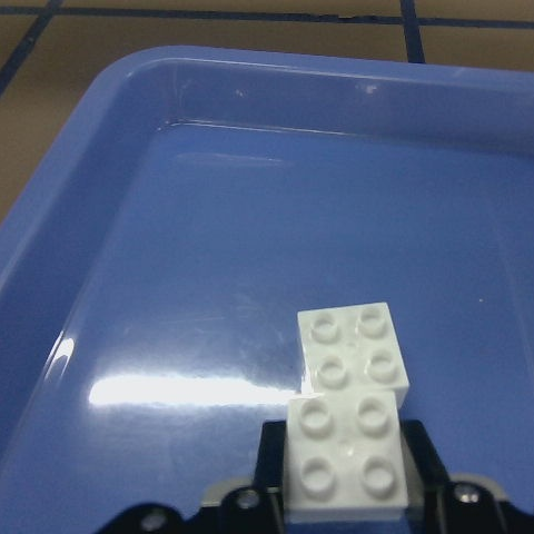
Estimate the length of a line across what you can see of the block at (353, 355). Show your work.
Real size ≈ 3.1 cm
Edges: (305, 359), (399, 353)
Size in the image = √((399 − 305)² + (359 − 353)²) = 94 px
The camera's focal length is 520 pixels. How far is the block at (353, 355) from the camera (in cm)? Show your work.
Distance = focal length × real size ÷ size in the image = 520 × 3.1 ÷ 94 = 17.1 cm
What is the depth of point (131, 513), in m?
0.105
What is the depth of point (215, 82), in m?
0.256
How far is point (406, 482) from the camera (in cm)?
14.1
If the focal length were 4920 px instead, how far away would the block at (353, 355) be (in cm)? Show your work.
Distance = focal length × real size ÷ size in the image = 4920 × 3.1 ÷ 94 = 162.3 cm
